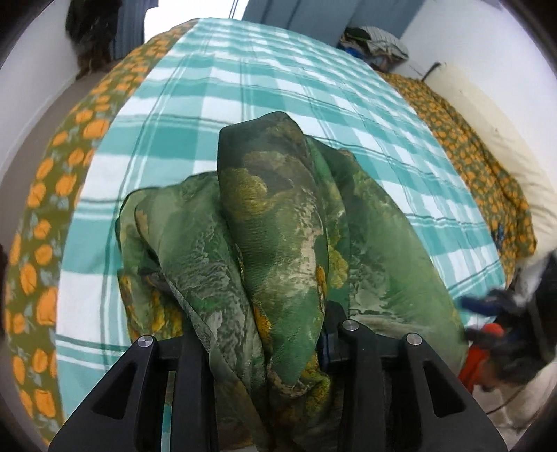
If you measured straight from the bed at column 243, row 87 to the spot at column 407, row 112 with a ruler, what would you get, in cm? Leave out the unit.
90.5
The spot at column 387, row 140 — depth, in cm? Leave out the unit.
51.6
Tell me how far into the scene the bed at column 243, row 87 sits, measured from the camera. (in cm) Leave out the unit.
39.0
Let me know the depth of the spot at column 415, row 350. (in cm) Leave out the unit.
5.9
